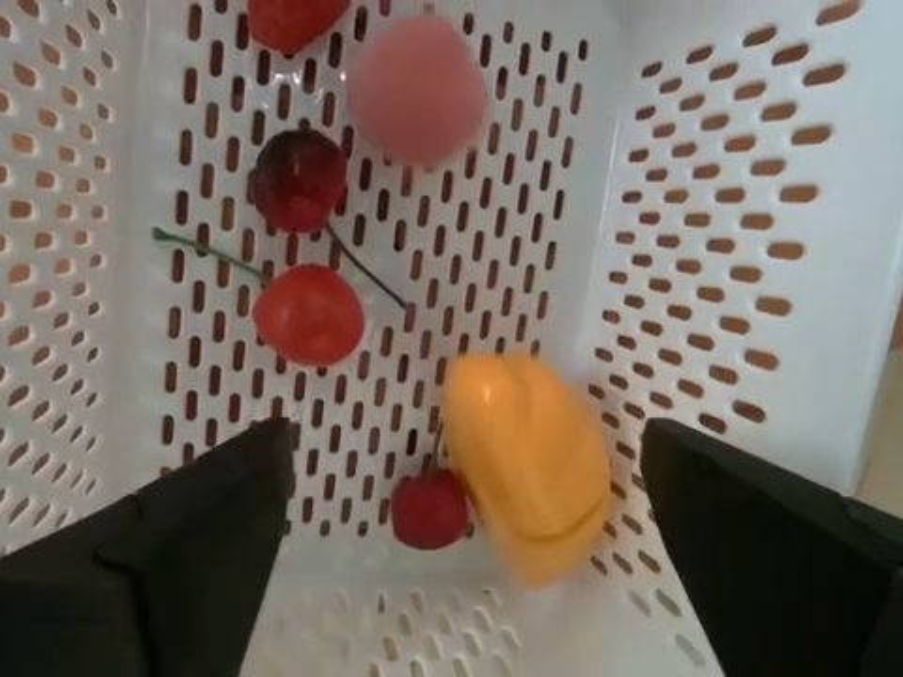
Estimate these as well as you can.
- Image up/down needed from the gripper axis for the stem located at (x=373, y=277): up
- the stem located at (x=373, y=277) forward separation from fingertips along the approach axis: 2.5 inches
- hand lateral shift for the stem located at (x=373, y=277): 1.0 inches left
